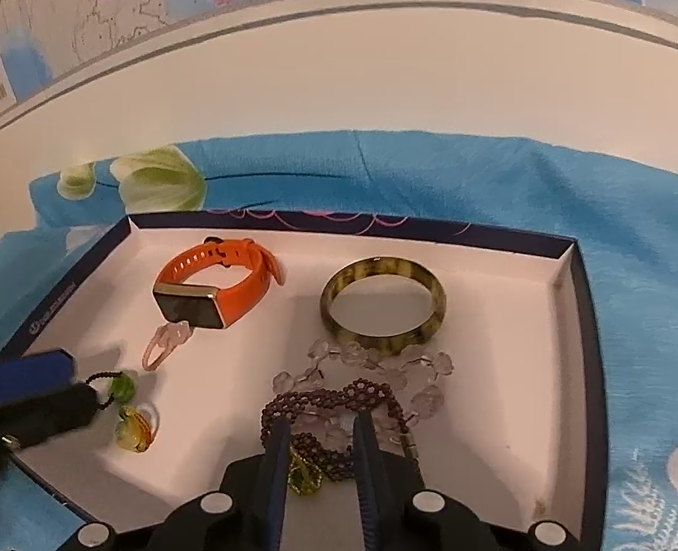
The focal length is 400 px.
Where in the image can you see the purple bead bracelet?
[337, 399]

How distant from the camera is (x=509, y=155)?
242 mm

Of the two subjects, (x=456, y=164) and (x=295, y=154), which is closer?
(x=456, y=164)

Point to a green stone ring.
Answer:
(123, 388)

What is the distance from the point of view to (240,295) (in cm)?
20.2

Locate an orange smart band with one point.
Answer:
(212, 289)

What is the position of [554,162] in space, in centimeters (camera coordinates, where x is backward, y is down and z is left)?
(-23.1, -7.8, -14.1)

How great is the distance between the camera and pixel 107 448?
15.4cm

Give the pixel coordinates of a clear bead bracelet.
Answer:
[369, 360]

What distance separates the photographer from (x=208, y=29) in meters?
0.263

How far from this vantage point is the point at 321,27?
243 millimetres

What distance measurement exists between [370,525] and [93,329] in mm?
222

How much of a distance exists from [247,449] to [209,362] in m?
0.055

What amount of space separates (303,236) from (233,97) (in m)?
0.154

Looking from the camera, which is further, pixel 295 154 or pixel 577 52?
pixel 295 154

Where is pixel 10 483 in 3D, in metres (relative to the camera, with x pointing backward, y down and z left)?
(-0.139, 0.105, 0.177)

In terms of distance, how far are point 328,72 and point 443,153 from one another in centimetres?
10.0

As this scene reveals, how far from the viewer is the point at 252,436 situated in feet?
0.504

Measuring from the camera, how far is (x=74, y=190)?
1.301ft

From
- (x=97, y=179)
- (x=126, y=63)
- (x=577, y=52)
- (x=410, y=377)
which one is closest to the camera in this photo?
(x=410, y=377)

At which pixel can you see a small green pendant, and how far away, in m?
(304, 476), 0.133 m

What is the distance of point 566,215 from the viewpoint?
0.235 meters
